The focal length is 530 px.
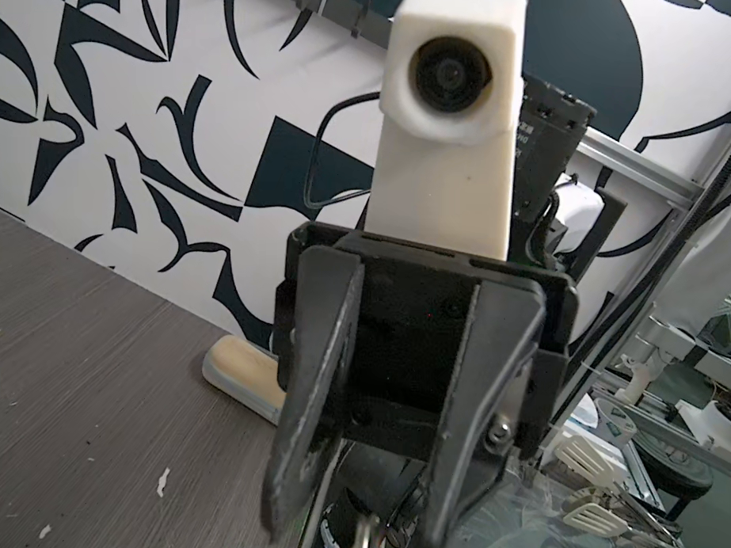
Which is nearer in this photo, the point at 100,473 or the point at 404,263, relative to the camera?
the point at 404,263

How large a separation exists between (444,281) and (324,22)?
620mm

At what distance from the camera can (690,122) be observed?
2.221 feet

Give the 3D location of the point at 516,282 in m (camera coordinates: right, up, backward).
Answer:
(0.048, -0.003, -0.169)

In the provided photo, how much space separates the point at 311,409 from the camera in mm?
123

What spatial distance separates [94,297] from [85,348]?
0.106 metres

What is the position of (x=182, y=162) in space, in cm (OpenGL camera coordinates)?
(-27.2, 15.5, -79.1)

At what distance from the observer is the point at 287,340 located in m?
0.198

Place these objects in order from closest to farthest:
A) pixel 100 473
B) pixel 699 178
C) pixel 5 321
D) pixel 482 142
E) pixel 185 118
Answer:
pixel 482 142 → pixel 100 473 → pixel 5 321 → pixel 699 178 → pixel 185 118

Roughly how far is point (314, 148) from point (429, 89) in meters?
0.597

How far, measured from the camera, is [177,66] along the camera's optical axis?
0.747 m

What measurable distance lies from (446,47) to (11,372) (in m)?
0.597

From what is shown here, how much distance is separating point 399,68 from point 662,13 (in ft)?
2.170

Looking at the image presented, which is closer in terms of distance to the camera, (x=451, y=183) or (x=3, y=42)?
(x=451, y=183)

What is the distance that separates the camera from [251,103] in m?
0.747

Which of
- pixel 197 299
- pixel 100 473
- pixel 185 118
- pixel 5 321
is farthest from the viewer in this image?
pixel 197 299

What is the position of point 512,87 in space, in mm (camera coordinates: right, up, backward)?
(36, 42, -132)

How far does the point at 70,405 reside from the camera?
55.1 centimetres

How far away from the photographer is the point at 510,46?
12.5 cm

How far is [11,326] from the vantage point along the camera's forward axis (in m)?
0.606

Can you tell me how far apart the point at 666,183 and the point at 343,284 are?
2.184ft

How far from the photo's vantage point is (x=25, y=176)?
0.830 meters

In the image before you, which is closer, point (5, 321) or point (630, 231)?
point (5, 321)
